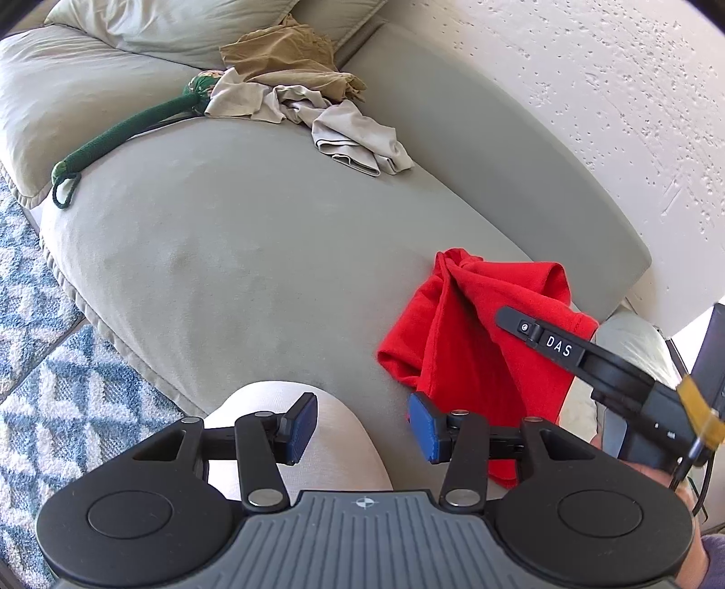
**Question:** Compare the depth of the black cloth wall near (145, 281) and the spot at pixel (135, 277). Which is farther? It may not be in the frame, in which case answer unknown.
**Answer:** unknown

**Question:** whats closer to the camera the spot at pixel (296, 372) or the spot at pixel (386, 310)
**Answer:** the spot at pixel (296, 372)

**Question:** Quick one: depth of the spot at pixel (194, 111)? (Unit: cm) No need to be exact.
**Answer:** 38 cm

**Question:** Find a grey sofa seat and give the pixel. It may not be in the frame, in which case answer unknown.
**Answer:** (254, 254)

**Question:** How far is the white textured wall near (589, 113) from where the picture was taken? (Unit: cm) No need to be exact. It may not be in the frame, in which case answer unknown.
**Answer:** 58 cm

